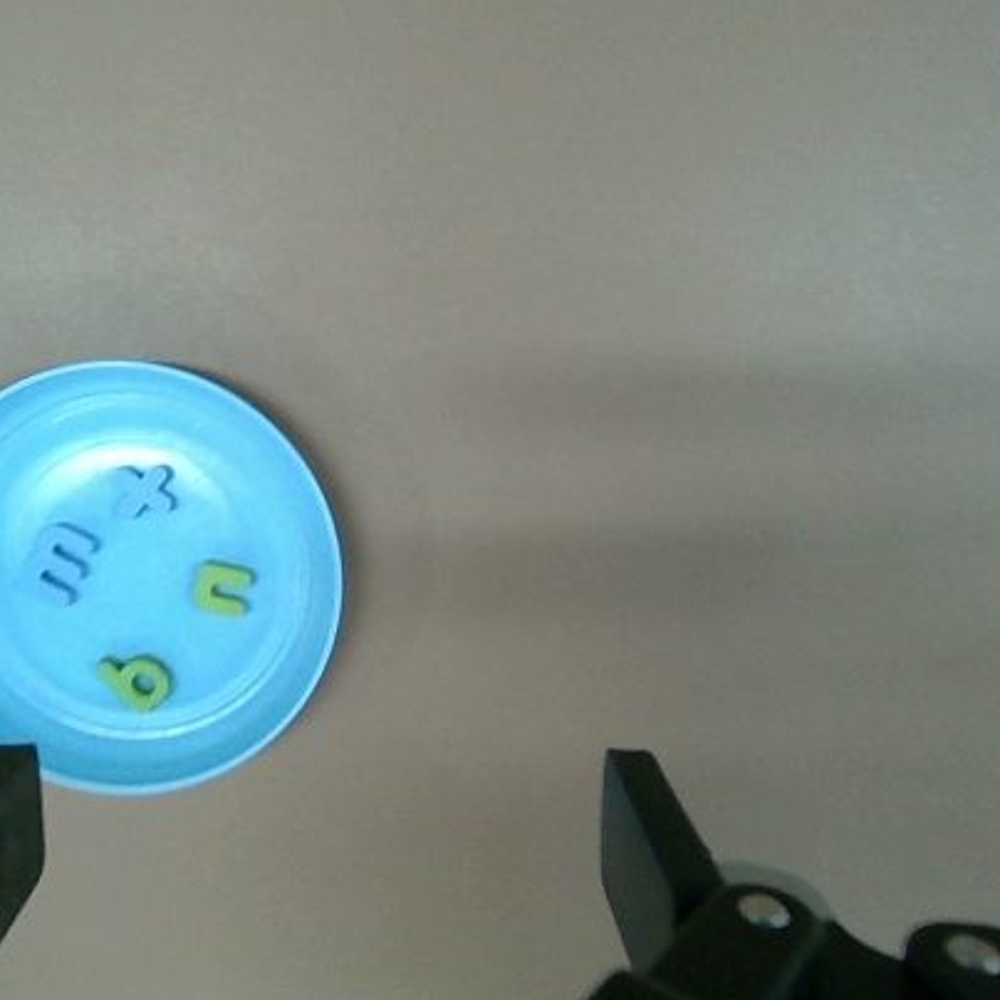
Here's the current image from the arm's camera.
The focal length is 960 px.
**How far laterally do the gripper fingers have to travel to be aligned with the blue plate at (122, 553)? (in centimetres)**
11.1 cm left or so.

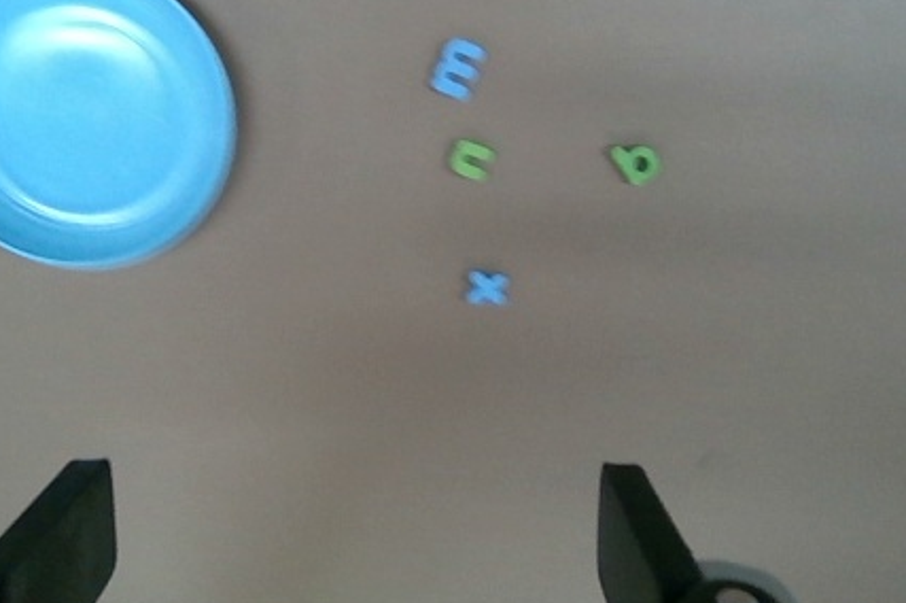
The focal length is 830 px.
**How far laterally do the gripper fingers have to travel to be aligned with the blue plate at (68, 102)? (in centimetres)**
21.0 cm left or so.

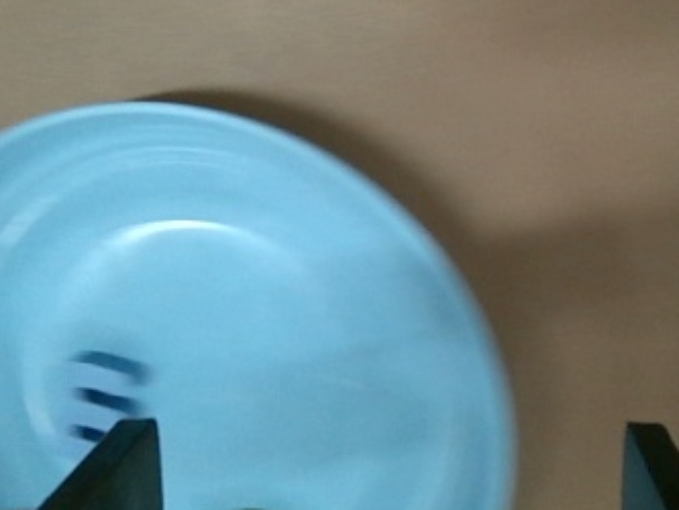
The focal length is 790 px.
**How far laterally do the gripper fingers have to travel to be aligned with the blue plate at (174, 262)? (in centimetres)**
7.1 cm left or so.

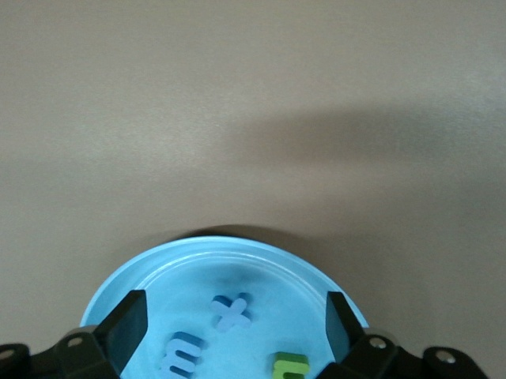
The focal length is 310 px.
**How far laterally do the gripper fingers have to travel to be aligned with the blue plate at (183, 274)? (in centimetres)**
3.7 cm left or so.

